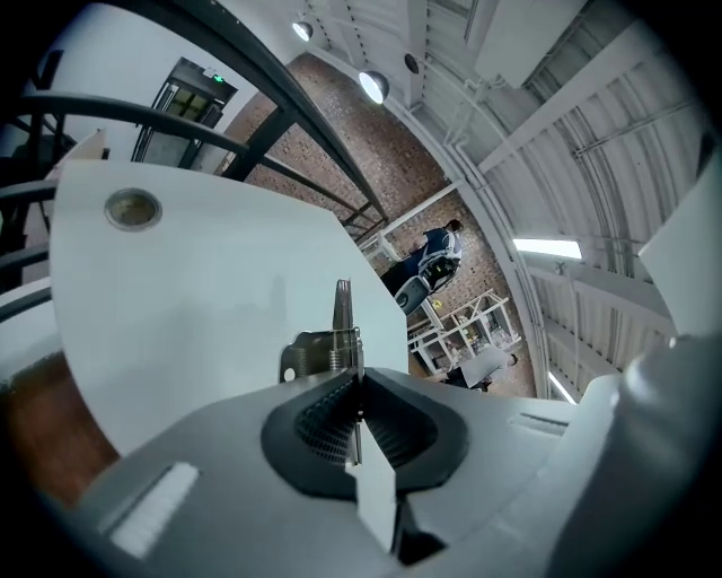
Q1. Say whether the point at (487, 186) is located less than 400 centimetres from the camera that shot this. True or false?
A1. true

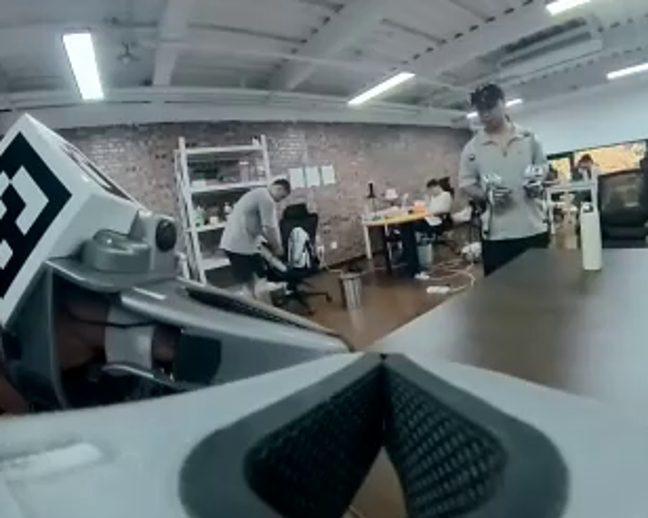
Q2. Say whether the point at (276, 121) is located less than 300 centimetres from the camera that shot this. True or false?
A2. false

